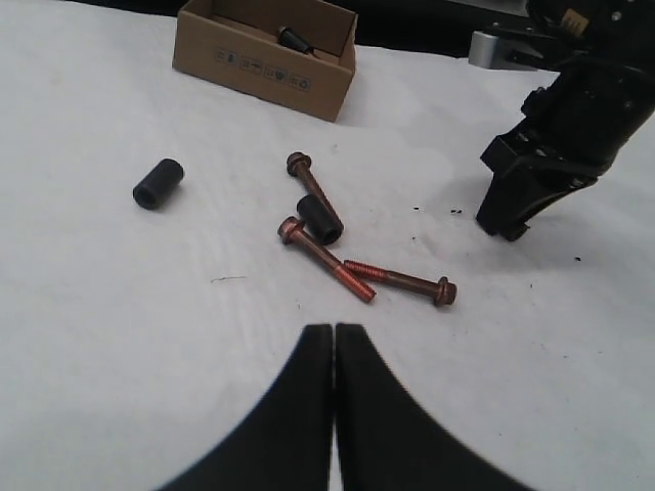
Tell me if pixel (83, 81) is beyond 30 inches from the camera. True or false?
False
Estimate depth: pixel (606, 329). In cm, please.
35.8 centimeters
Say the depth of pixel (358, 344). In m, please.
0.103 meters
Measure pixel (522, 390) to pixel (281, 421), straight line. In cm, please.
25.4 centimeters
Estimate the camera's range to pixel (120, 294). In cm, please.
25.5 centimeters
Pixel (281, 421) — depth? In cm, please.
7.6 centimeters
